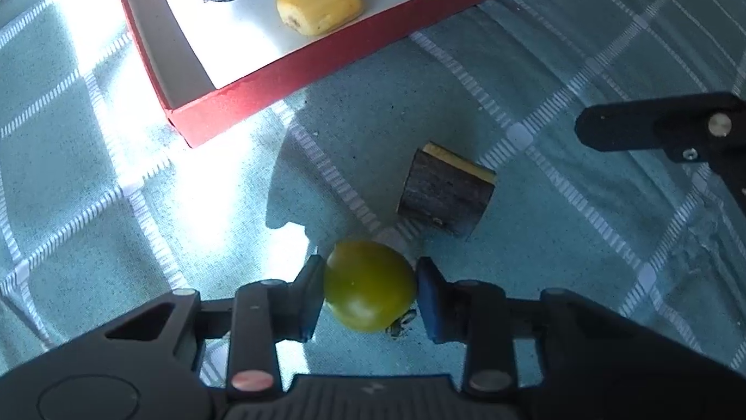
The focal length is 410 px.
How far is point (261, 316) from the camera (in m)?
0.086
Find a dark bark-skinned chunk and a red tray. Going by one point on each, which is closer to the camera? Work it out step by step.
Dark bark-skinned chunk: pixel (445, 196), depth ≈ 15.7 cm
Red tray: pixel (356, 40), depth ≈ 20.1 cm
Compare the depths: 15.7 < 20.1
Closer to the camera: dark bark-skinned chunk
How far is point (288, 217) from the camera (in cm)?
18.1
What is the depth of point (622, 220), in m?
0.188
